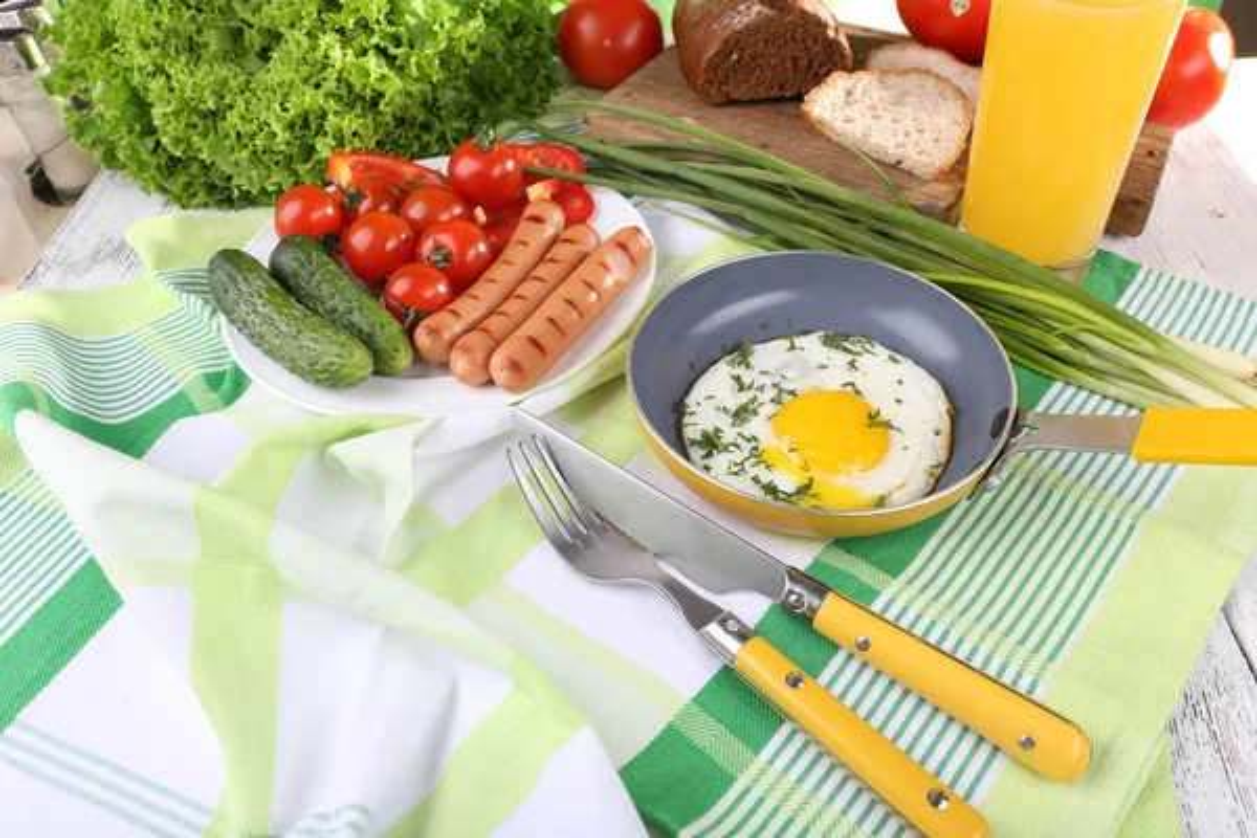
**Question:** Let me know the depth of the white plate located at column 440, row 380. [centimetres]
**Answer:** 71.0 cm

**Question:** what is distance of the knife located at column 818, row 606 to the camera
[centimetres]
**Answer:** 58.7 cm

**Question:** Camera-to-sausage located at column 568, row 311 range, in centimetres?
**Answer:** 71.0 cm

